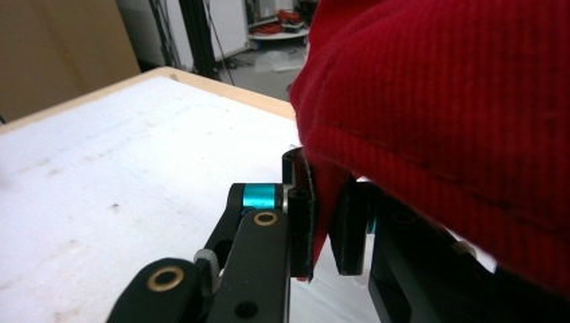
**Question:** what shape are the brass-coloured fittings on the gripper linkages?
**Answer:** Round, ring-shaped

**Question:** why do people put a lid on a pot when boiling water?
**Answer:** It traps heat so the water boils faster.

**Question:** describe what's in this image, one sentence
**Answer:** A black robot gripper pinches a piece of red fabric above a white tabletop with a wood-coloured edge, with a cluttered room behind.

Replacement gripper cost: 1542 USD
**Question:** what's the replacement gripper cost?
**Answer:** 1542 USD

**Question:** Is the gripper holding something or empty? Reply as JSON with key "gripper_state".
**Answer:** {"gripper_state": "holding something"}

**Question:** Give me the range from the camera to the spot at pixel (444, 101).
**Answer:** 4.7 cm

